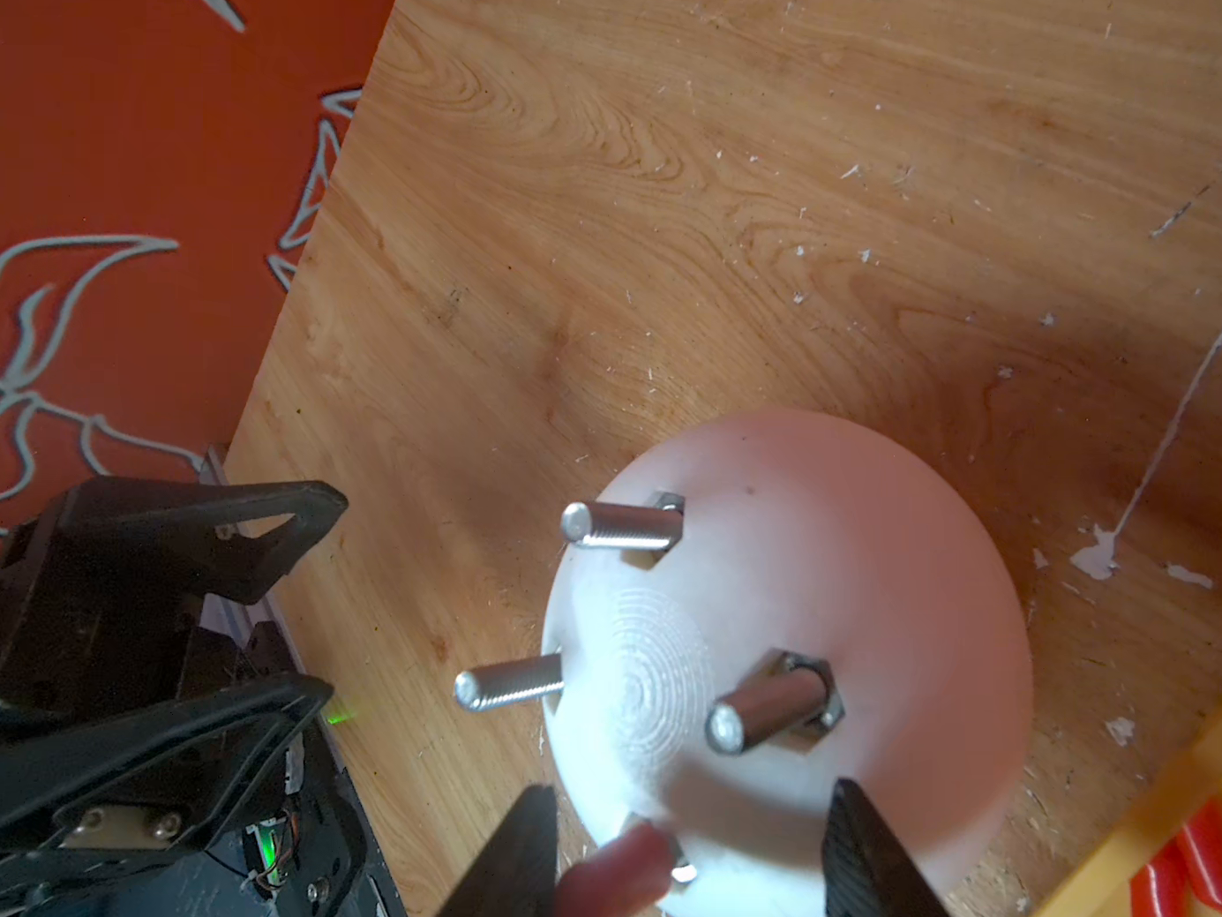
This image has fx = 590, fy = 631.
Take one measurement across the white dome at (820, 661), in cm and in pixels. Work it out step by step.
Actual span ≈ 10.1 cm
Opposite edges: (557, 774), (1010, 581)
Apparent span = √((1010 - 557)² + (774 - 581)²) = 492 px
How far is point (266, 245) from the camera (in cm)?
51.9
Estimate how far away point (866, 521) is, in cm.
11.2
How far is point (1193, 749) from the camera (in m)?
0.105
